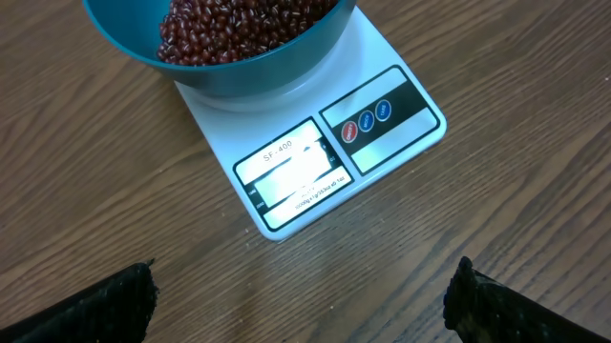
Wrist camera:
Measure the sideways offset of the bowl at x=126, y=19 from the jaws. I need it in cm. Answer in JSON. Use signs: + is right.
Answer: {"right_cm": -11.1}
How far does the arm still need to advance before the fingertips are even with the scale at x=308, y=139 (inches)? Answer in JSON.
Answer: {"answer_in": 5.3}
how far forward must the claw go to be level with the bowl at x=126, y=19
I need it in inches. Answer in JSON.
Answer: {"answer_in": 5.6}
